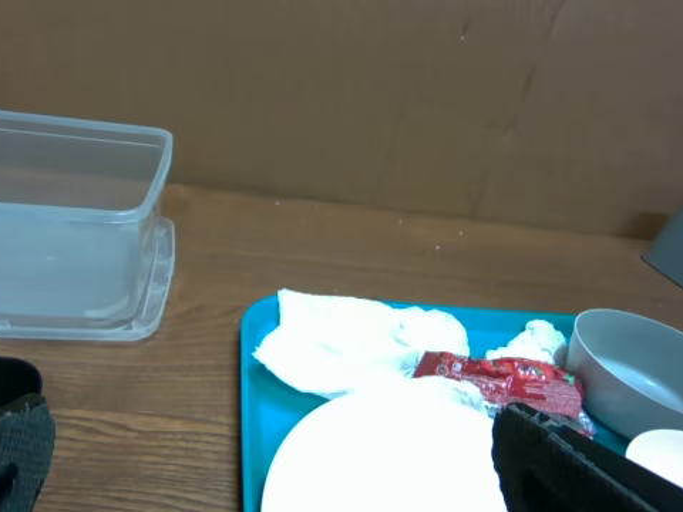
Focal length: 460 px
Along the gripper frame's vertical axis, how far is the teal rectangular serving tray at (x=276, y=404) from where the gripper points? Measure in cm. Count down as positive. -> 15.0
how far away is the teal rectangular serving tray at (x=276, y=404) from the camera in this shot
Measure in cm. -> 30.7
